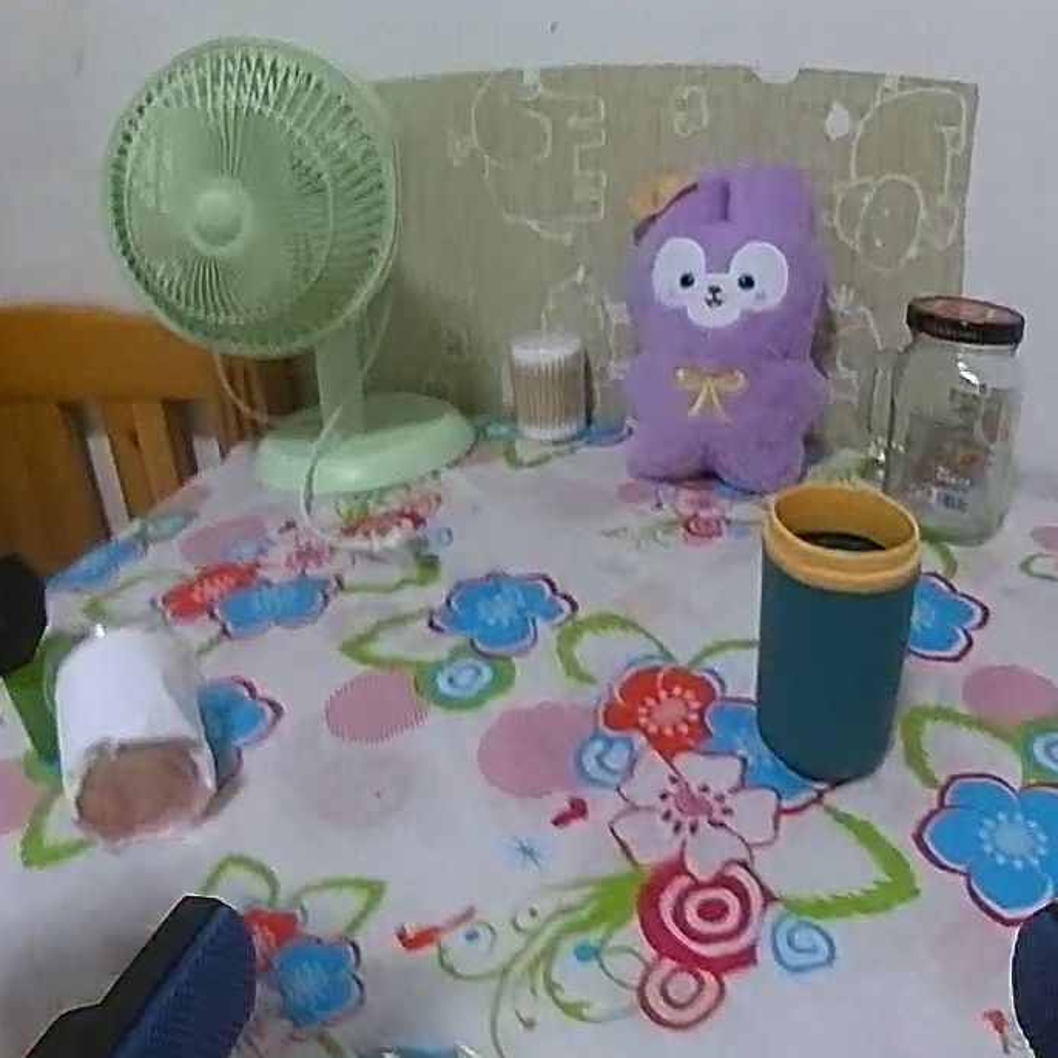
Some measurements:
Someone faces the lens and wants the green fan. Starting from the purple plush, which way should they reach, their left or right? right
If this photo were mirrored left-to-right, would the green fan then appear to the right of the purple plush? yes
